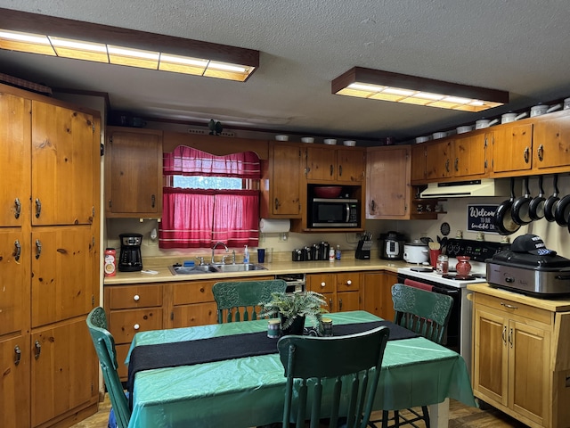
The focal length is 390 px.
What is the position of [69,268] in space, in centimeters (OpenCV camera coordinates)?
(-149, 38, 268)

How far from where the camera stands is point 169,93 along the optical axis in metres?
3.05

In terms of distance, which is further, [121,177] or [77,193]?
[121,177]

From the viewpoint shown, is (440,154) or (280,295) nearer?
(280,295)

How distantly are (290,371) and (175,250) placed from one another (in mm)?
2924

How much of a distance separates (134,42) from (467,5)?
160 cm

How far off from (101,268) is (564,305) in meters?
3.24

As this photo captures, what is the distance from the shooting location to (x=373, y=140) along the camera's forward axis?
487cm

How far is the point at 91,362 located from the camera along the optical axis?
2873 mm

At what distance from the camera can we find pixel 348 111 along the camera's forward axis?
11.7ft

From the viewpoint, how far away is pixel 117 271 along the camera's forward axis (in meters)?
3.54

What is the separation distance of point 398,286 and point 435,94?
1384 mm

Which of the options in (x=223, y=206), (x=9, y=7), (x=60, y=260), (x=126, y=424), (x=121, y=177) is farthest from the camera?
(x=223, y=206)

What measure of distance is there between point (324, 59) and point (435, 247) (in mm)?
2442

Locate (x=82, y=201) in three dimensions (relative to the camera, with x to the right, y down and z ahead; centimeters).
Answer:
(-145, -9, 278)

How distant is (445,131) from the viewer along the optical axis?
13.5 feet

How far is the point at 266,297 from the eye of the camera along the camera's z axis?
8.43 feet

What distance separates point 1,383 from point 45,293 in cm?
55

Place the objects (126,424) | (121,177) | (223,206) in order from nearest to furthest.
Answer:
(126,424) < (121,177) < (223,206)

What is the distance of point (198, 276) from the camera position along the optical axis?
342 cm

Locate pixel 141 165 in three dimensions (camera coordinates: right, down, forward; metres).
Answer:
(-1.32, -0.44, 3.55)

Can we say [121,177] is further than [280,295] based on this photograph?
Yes

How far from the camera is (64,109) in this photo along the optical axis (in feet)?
8.61
